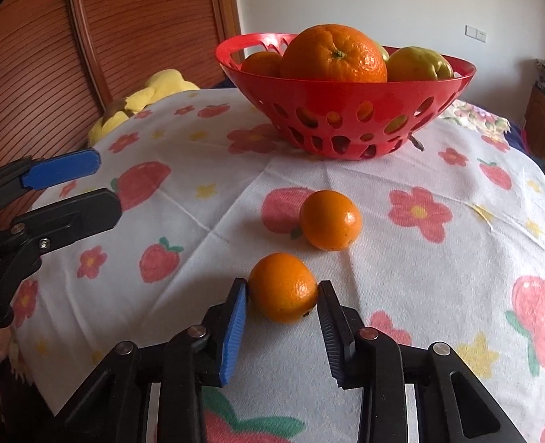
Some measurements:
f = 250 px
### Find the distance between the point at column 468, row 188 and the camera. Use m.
About 0.171 metres.

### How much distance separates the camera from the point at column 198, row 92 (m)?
About 0.402 metres.

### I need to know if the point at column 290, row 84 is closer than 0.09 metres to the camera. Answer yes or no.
No.

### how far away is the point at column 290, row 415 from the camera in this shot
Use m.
About 0.090 metres.

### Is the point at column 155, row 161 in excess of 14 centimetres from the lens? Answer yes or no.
Yes.

